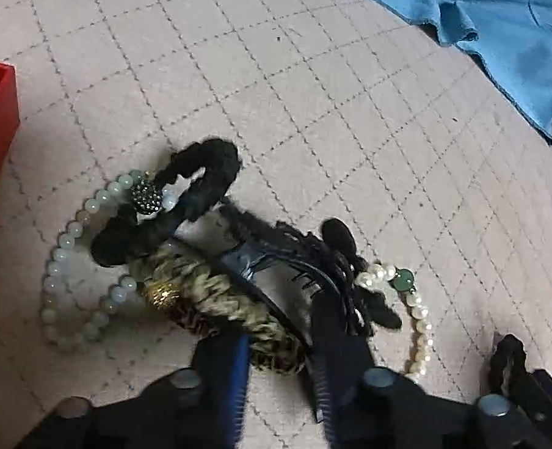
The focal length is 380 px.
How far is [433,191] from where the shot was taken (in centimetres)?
23.3

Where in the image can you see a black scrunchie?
[170,206]

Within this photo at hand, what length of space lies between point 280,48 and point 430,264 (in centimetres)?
15.7

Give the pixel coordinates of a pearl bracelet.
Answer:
(414, 319)

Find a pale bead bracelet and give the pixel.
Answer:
(76,282)

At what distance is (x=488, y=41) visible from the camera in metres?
0.361

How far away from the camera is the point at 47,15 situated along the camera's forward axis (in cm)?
14.0

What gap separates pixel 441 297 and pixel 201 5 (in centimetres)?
22.5

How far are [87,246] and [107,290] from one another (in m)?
0.018

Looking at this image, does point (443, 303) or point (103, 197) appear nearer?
point (103, 197)

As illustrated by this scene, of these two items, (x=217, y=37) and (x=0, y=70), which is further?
(x=217, y=37)

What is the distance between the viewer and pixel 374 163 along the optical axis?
0.214m

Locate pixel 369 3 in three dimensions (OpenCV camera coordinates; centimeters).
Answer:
(8.0, -18.9, 27.4)

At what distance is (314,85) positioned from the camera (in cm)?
20.8

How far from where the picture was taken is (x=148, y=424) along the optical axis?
67mm

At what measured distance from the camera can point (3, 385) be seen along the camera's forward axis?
0.097 m

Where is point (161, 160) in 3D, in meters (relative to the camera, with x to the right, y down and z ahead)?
(-0.049, -0.027, 0.152)

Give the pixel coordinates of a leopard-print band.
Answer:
[225,310]

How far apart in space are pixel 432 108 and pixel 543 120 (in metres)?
0.265

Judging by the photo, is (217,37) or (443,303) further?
(443,303)

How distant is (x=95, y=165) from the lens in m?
0.137
